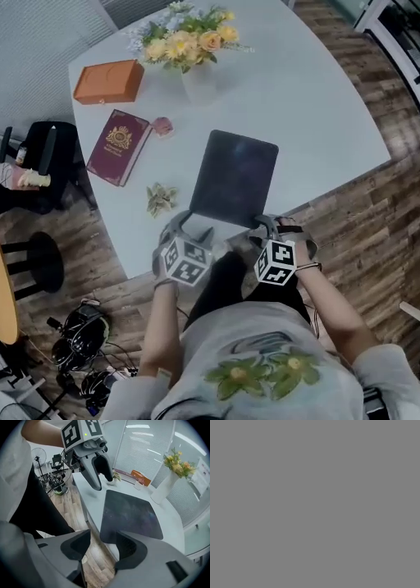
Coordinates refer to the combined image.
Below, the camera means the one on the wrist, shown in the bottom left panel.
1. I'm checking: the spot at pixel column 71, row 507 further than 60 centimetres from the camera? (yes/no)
yes
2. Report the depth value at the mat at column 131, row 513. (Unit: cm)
17.0 centimetres
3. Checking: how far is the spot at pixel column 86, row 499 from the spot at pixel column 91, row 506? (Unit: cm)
3.6 centimetres
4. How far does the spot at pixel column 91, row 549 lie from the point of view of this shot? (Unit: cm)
60.5 centimetres
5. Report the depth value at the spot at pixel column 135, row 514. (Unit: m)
0.172 metres
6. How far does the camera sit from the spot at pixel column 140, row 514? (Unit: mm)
176 millimetres
